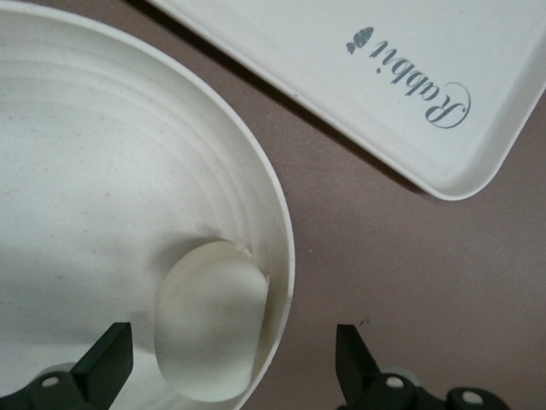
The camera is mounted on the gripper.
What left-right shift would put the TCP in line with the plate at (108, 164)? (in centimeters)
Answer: 4.9 cm to the left.
